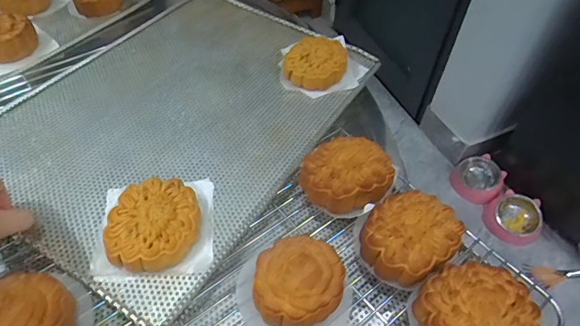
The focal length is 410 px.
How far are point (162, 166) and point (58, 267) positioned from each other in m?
0.14

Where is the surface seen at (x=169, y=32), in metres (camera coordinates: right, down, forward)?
(-0.173, -0.187, 0.590)

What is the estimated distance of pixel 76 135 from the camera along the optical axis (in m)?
0.46

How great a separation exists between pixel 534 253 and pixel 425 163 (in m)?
0.45

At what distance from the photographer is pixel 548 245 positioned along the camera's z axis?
1200mm

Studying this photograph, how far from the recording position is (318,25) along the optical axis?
1.95m

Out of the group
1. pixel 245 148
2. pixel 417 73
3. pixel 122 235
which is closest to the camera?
pixel 122 235

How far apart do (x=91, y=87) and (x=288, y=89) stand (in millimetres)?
242

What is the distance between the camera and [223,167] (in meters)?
0.44

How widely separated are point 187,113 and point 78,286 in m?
0.23

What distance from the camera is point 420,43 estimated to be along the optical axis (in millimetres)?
1524

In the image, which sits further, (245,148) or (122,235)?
(245,148)

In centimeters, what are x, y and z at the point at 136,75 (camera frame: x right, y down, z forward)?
(-19.7, -11.2, 52.8)

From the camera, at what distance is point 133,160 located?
0.44 m

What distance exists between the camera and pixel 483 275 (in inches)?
13.03

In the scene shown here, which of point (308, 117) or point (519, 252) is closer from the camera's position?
point (308, 117)

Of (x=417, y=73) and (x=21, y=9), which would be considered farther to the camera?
(x=417, y=73)

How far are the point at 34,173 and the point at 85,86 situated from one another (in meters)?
0.14

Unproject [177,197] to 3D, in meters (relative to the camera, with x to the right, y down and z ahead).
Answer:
(-0.104, 0.032, 0.380)

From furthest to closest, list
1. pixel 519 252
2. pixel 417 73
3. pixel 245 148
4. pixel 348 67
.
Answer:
1. pixel 417 73
2. pixel 519 252
3. pixel 348 67
4. pixel 245 148

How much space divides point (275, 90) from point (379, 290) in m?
0.27

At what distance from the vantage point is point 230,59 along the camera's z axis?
56.5 centimetres

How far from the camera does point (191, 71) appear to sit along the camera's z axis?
0.55 metres
